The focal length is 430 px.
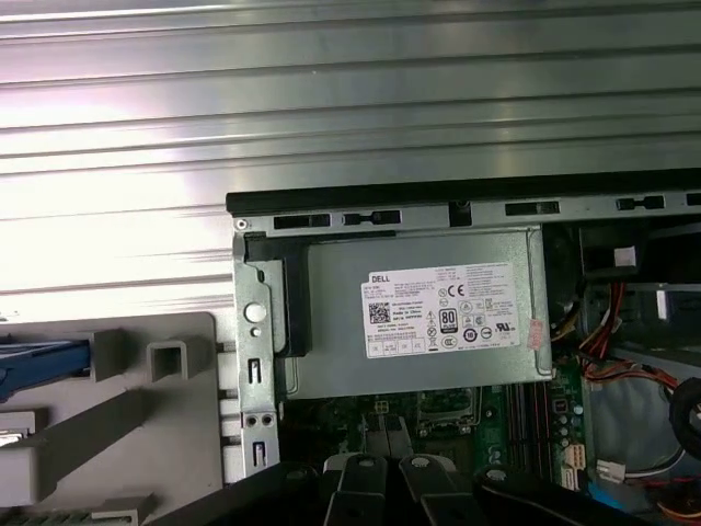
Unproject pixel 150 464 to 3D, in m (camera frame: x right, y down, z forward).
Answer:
(-0.167, 0.163, 0.358)

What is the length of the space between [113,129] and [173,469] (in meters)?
0.296

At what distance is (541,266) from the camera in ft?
0.716

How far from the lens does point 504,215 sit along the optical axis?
21.0cm

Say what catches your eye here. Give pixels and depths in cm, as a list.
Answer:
- grey fixture (187,459): 35.9 cm
- disk (43,362): 27.5 cm

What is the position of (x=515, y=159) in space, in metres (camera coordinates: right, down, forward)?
(0.146, -0.097, 0.383)

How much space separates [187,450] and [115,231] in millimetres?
197

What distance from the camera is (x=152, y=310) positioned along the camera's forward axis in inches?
14.56

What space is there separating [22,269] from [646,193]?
1.503ft

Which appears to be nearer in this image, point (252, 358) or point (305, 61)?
point (252, 358)

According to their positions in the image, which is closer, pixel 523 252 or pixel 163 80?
pixel 523 252

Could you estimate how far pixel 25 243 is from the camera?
1.213 feet

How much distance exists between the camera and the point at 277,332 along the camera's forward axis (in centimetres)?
20.1

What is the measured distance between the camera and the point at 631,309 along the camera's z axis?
36.5 centimetres

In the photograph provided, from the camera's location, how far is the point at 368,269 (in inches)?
8.50

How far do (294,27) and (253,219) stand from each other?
26.1cm

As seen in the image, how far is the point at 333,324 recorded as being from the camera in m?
0.214
